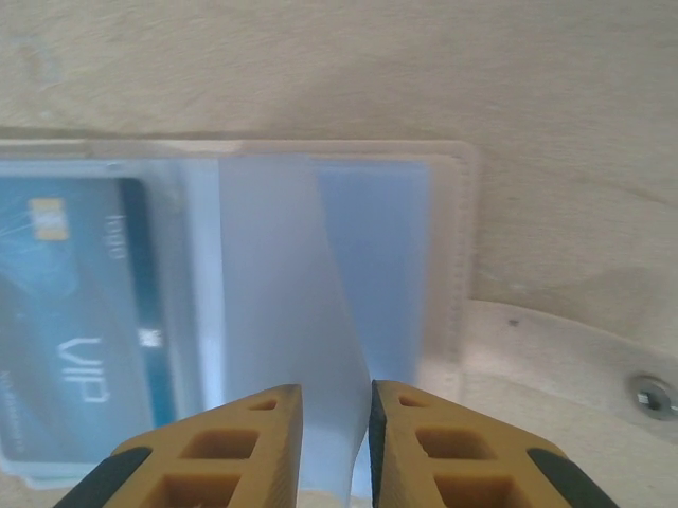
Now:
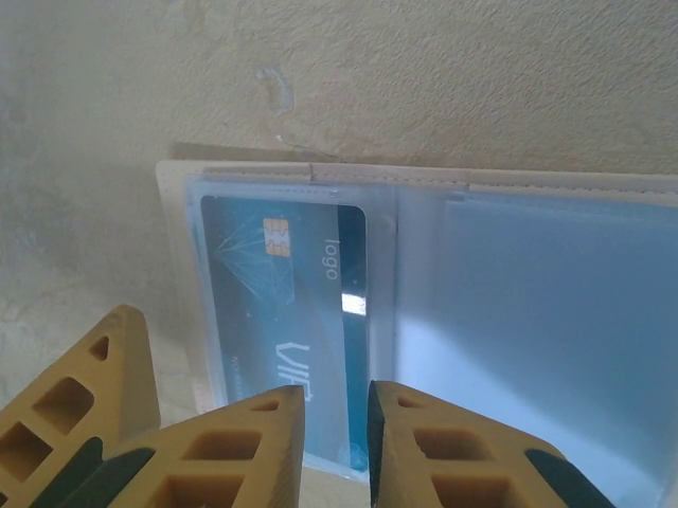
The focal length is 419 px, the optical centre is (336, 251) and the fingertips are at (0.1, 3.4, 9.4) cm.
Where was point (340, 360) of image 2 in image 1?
[137, 345]
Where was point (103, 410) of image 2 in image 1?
out of view
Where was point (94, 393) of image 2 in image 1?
out of view
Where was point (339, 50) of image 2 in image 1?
[108, 24]
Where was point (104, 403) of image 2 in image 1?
out of view
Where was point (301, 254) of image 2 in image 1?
[80, 235]
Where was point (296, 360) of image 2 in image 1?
[85, 357]
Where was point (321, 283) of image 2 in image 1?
[105, 264]
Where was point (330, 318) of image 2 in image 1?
[119, 303]
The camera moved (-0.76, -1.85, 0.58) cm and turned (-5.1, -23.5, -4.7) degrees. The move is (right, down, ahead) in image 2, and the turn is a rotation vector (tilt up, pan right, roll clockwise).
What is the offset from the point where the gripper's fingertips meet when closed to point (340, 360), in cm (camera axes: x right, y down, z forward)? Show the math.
In image 1: (137, 345)
Lens distortion: small
With the camera's turn undone = (137, 345) rotated by (5.1, 23.5, 4.7) degrees = (319, 291)
Disparity in y = 291 - 360 = -69 px
Pixels from centre = 291 - 251 = 40 px
Depth = (focal length × move down - pixels from centre × move ahead) / disparity = (419 × (-1.85) - 40 × 0.58) / (-69) = (-775.15 - 23.2) / (-69) = -798.35 / (-69) = 11.6 cm
Right of the camera = (x - centre x) × depth / focal length = (340 - 336) × 11.6 / 419 = 0.1 cm
Down from the camera = (y - centre y) × depth / focal length = (360 - 251) × 11.6 / 419 = 3.0 cm
From the fingertips = (right, down, depth) - fingertips = (0.1, 3.0, 11.6) - (0.1, 3.4, 9.4) = (0.0, -0.4, 2.2) cm
Between the fingers? no
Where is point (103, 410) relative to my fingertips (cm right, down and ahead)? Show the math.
In image 1: out of view, so can't triangulate
Depth by eye ≈ 9.9 cm
Right of the camera = (x - centre x) × depth / focal length = (103 - 336) × 9.9 / 419 = -5.5 cm
Down from the camera = (y - centre y) × depth / focal length = (410 - 251) × 9.9 / 419 = 3.8 cm
From the fingertips = (right, down, depth) - fingertips = (-5.5, 3.8, 9.9) - (0.1, 3.4, 9.4) = (-5.6, 0.4, 0.5) cm
Between the fingers? no
